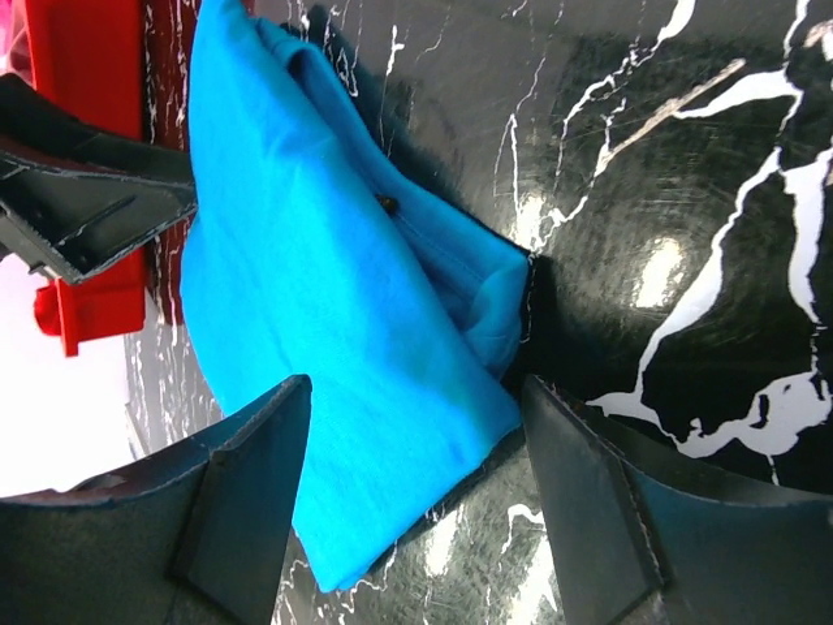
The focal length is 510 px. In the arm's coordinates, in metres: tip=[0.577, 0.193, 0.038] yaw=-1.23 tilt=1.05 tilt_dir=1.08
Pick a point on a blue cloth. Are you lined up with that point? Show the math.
Blue cloth: pixel (395, 309)
Spot straight below the gripper: (428, 381)
Gap right in the picture ≈ -0.013 m
Gap up in the picture ≈ 0.020 m
Picture right, in the arm's axes = (cos(yaw), sin(yaw)) = (cos(-1.23), sin(-1.23)) = (0.334, -0.942)
Picture up, in the arm's axes = (-sin(yaw), cos(yaw)) = (0.942, 0.334)
Move = gap right * picture right + gap up * picture up = -0.013 * (0.334, -0.942) + 0.020 * (0.942, 0.334) = (0.014, 0.019) m
Goal = tip + move = (0.577, 0.193) + (0.014, 0.019) = (0.591, 0.212) m
Distance to move = sqrt(0.014^2 + 0.019^2) = 0.024 m
Lined up (within 0.02 m)? 0.024 >= 0.02, so no
